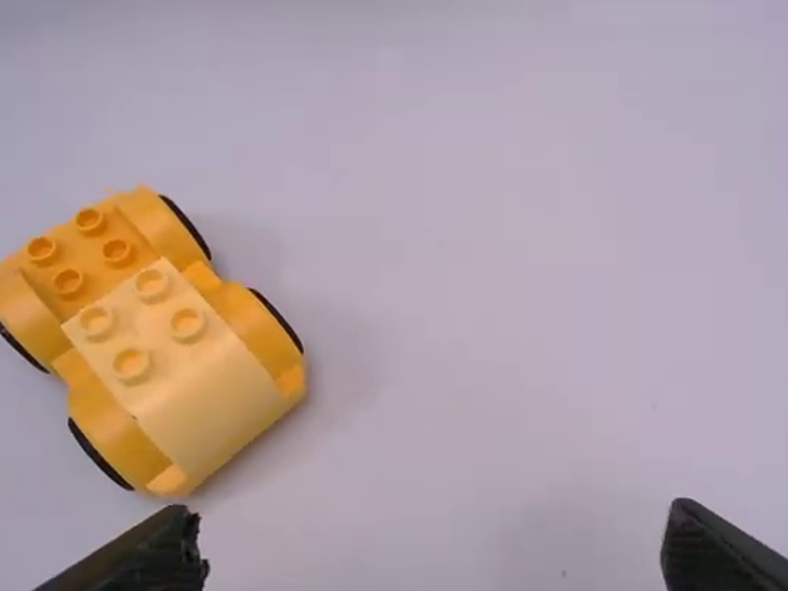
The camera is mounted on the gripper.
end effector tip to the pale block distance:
3.4 inches
